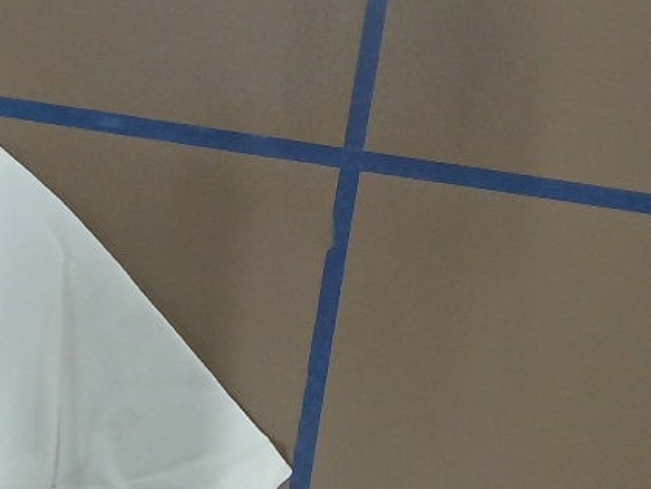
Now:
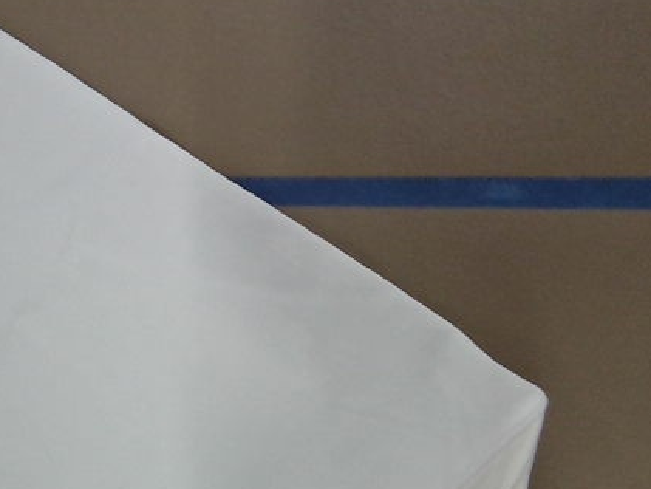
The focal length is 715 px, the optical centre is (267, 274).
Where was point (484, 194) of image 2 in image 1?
[99, 121]
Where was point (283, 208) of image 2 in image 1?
out of view
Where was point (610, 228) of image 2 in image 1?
[171, 153]
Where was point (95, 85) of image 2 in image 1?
out of view
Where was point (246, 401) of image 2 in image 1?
out of view
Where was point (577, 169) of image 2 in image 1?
[157, 114]
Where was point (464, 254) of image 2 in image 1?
[82, 159]
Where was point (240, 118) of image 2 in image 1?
out of view
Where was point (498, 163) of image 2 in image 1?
[110, 103]
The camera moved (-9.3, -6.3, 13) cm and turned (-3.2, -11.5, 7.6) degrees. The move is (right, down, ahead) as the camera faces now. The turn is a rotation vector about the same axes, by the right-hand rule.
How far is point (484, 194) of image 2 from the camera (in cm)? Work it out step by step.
Same point in image 1: (99, 121)
Lens distortion: small
Corrected for the turn = (99, 121) rotated by (3.2, 11.5, -7.6) degrees = (223, 98)
Shift in x = 223 − 484 = -261 px
Pixels from centre = 223 − 267 = -44 px
Depth = (focal length × move right − pixels from centre × move ahead) / shift = (715 × (-9.3) − (-44) × 13) / (-261) = (-6649.5 − (-572)) / (-261) = -6077.5 / (-261) = 23.3 cm
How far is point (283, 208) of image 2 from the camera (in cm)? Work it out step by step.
Same point in image 1: out of view, so can't triangulate
Depth by eye ≈ 24.7 cm
